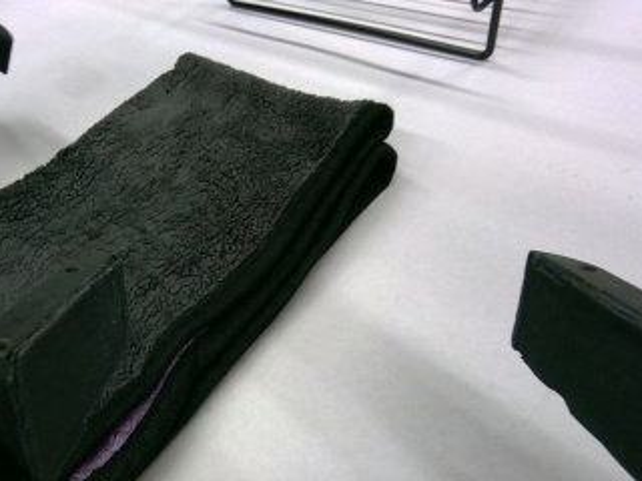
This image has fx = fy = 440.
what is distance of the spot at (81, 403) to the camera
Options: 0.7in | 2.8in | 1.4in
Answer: 2.8in
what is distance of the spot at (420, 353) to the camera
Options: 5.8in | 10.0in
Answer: 5.8in
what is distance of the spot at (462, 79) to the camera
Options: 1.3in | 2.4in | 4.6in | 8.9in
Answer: 8.9in
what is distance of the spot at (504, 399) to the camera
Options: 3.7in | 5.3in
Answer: 5.3in
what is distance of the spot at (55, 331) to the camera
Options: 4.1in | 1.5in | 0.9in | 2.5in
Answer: 2.5in
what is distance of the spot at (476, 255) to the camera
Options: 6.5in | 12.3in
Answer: 6.5in
